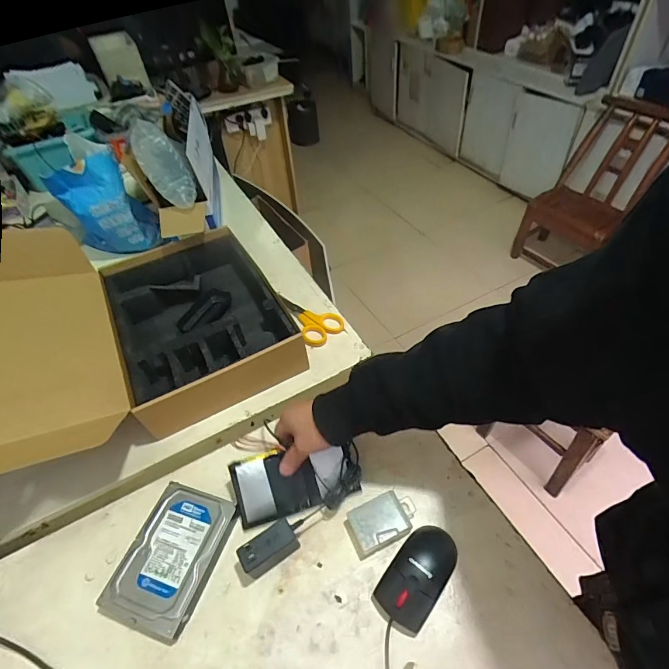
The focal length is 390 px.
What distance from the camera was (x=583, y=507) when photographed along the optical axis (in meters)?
1.166

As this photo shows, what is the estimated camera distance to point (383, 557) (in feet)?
1.503

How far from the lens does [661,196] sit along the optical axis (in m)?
0.203

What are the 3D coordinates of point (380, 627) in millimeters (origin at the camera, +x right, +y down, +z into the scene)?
(50, 317, 414)

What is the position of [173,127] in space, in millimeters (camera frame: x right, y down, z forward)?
(-321, -414, 823)

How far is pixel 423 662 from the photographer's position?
15.44 inches

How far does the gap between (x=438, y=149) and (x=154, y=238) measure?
192.5 centimetres

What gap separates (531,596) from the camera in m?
0.419

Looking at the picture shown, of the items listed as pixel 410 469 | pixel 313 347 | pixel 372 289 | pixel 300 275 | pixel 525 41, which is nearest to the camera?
pixel 410 469

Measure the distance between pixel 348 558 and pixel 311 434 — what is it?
0.516 ft

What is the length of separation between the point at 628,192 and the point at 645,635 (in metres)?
1.700

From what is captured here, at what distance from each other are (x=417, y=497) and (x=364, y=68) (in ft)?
6.323

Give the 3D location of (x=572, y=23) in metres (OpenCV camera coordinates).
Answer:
(0.843, -1.099, 1.398)

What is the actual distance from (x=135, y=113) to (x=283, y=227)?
43.1 cm

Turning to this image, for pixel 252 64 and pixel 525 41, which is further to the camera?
pixel 525 41

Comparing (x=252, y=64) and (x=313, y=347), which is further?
(x=252, y=64)

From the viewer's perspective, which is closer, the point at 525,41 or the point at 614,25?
the point at 614,25

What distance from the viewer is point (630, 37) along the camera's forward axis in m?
1.295

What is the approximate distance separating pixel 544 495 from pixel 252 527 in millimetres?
1080

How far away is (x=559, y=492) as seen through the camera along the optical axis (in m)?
1.195

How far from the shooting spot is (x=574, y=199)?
1605 millimetres

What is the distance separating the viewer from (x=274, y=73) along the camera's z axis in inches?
49.51

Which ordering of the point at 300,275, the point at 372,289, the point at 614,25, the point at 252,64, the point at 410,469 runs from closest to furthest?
the point at 410,469 → the point at 300,275 → the point at 252,64 → the point at 614,25 → the point at 372,289
